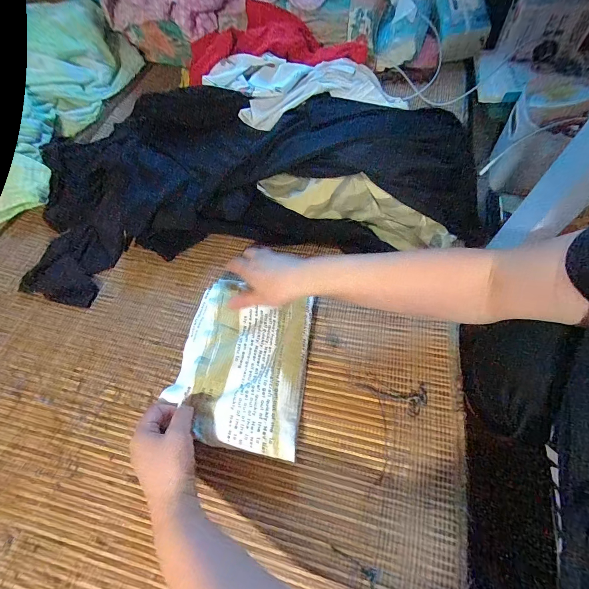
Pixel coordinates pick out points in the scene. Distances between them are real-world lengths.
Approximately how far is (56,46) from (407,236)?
0.829m

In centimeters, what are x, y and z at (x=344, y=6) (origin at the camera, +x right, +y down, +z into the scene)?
(10.3, -59.5, 61.9)

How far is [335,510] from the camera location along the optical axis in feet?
1.055

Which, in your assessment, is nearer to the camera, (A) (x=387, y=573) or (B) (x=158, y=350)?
(A) (x=387, y=573)

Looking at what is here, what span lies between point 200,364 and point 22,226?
0.447 m

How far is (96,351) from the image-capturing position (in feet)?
1.387

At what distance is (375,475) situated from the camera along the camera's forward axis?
0.331 m

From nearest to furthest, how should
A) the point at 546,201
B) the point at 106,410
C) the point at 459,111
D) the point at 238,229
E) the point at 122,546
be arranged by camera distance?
the point at 546,201 < the point at 122,546 < the point at 106,410 < the point at 238,229 < the point at 459,111

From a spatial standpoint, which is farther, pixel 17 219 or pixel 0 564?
pixel 17 219

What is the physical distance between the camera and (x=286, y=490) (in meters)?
0.337

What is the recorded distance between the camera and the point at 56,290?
47.0 centimetres

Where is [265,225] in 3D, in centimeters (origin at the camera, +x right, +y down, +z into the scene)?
(-4.7, -11.3, 49.5)

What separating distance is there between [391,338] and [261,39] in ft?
1.886

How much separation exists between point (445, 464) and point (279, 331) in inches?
9.36

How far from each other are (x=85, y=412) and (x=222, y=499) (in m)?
0.210

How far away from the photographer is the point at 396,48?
25.01 inches

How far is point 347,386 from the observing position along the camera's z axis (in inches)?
14.93

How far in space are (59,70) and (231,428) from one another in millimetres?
806

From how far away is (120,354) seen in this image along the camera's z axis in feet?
1.380

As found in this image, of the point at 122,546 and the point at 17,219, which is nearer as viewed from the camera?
the point at 122,546

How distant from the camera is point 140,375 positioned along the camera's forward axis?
407 mm

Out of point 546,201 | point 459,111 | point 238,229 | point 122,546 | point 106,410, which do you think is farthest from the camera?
point 459,111

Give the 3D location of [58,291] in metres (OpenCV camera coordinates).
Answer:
(-0.370, -0.005, 0.469)
